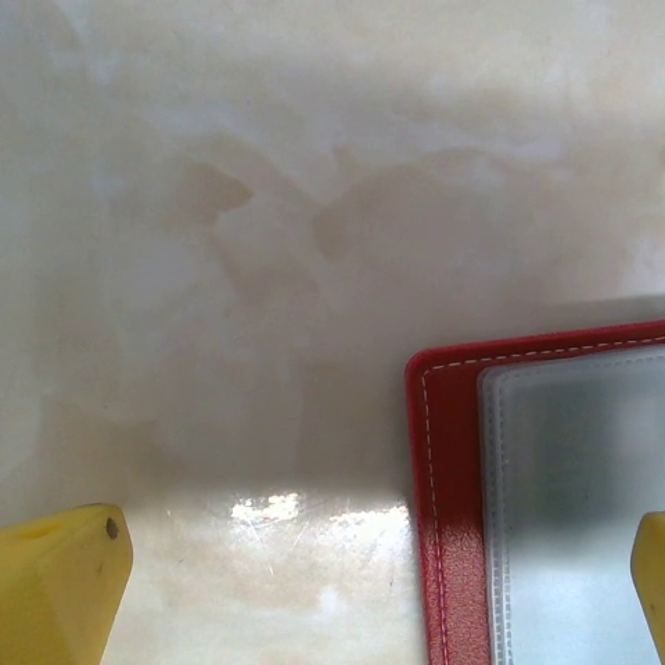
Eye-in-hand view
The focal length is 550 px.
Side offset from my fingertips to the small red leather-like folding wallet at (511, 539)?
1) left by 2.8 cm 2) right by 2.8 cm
2)
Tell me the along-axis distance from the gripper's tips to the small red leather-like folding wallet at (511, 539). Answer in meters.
0.016 m
